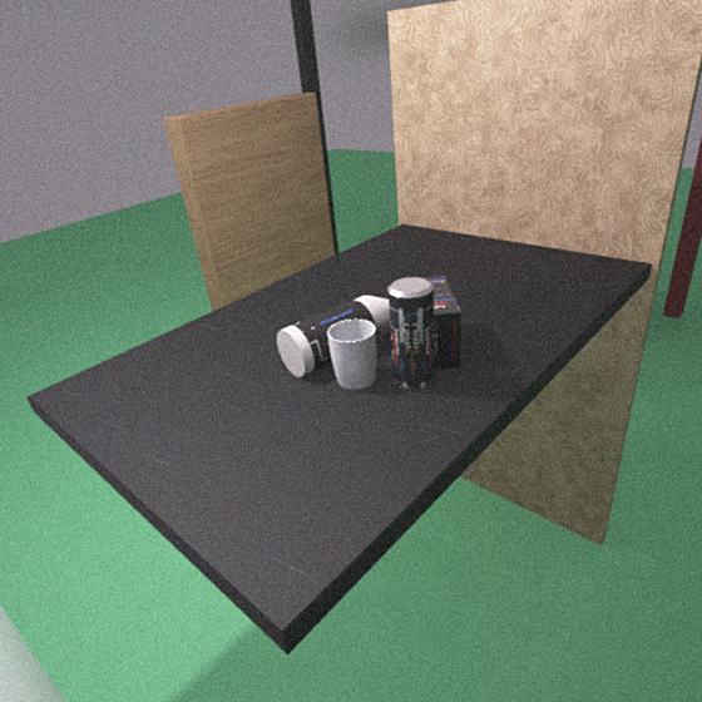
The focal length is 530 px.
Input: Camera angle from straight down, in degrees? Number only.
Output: 60
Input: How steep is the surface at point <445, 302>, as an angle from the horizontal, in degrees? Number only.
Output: 0
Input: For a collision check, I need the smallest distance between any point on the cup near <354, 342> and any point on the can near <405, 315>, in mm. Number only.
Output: 20
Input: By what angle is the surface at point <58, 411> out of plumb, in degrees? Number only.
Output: 90
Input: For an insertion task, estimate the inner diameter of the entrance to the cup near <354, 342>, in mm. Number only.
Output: 58
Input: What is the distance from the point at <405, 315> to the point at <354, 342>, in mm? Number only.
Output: 73
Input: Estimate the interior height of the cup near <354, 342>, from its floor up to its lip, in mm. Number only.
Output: 67
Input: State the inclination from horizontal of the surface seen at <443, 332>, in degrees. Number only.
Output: 90
